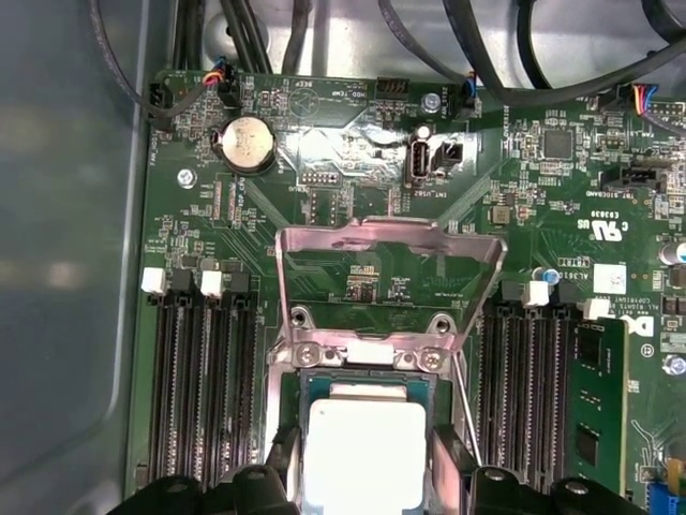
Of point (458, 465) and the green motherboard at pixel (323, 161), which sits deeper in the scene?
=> green motherboard at pixel (323, 161)
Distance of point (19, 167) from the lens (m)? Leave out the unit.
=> 0.104
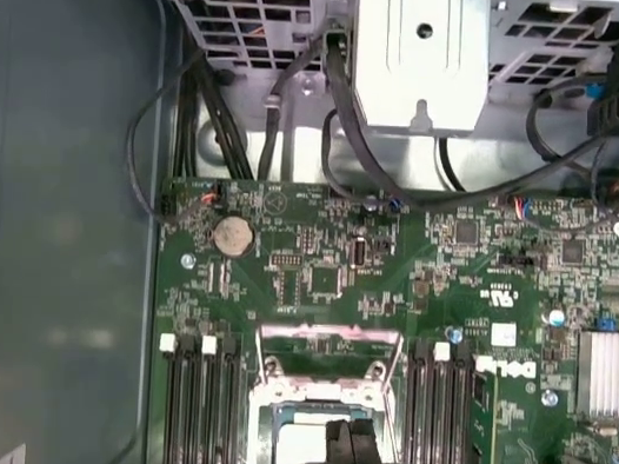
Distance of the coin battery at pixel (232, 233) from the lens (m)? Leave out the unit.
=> 0.242
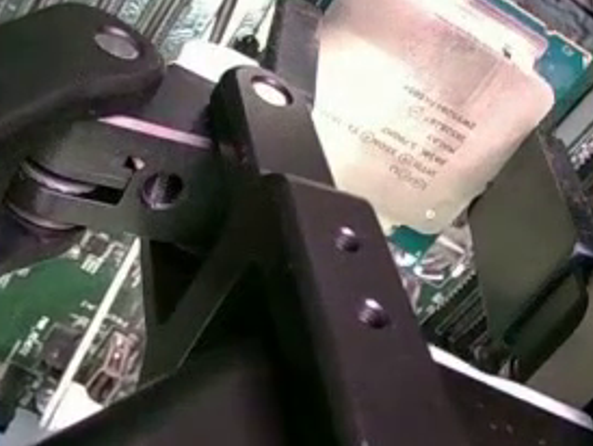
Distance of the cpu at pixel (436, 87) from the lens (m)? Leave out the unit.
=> 0.150
